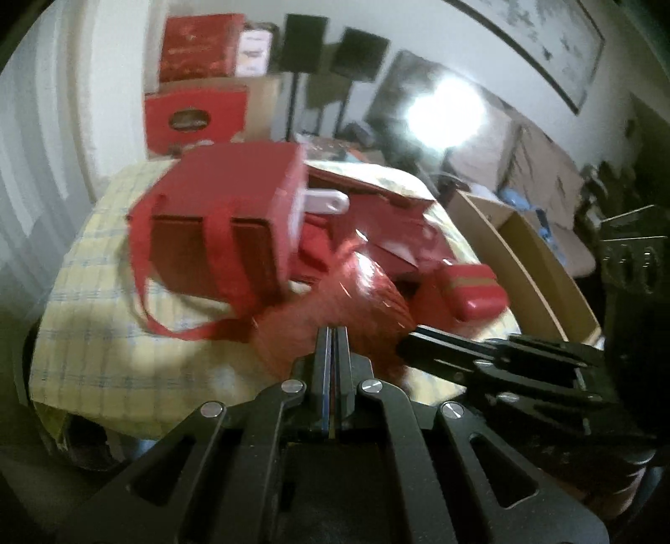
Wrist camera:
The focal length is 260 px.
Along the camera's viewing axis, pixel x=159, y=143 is 53.7 cm out.
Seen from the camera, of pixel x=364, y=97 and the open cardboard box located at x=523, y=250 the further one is pixel x=364, y=97.
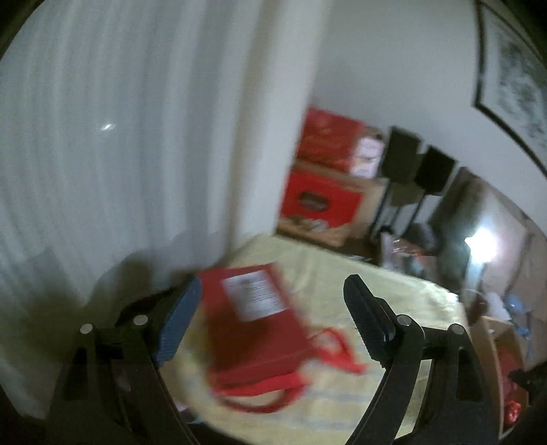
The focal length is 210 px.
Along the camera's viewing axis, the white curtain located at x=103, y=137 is 19.2 cm out.
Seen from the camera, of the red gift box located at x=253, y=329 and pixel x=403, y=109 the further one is pixel x=403, y=109.
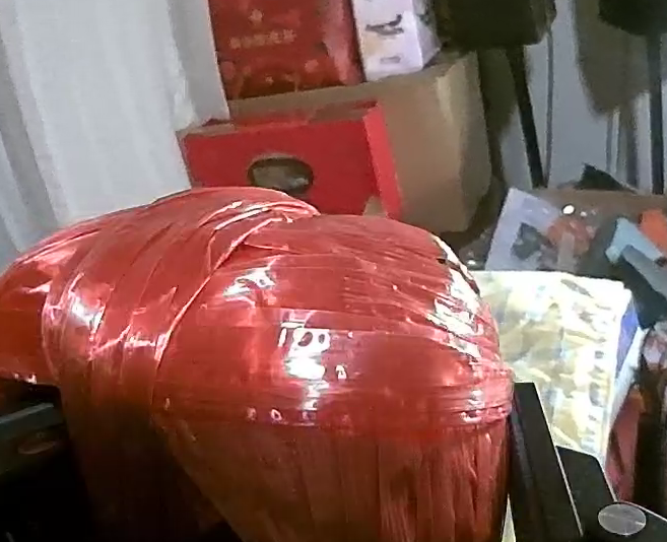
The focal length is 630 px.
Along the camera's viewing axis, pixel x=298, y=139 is 92.4 cm out.
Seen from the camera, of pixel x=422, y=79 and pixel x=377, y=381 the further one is pixel x=422, y=79.
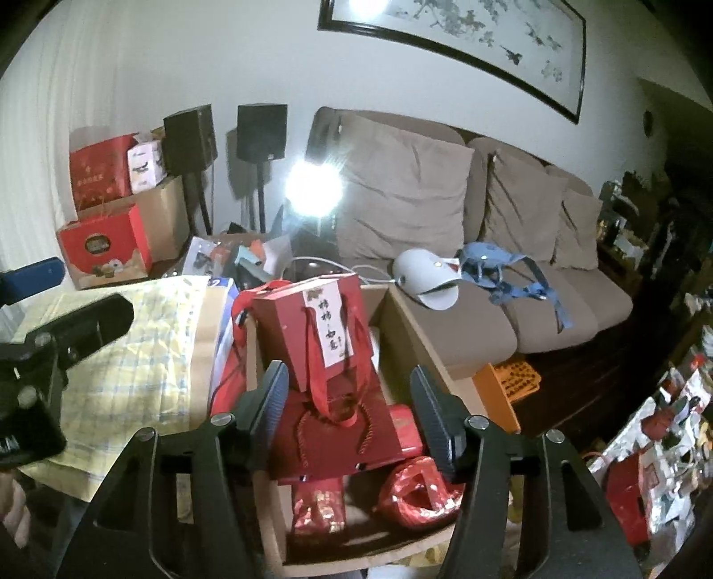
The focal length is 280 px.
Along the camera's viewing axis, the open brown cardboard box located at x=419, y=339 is 36.8 cm out.
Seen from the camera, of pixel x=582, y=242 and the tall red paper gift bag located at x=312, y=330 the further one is pixel x=582, y=242.
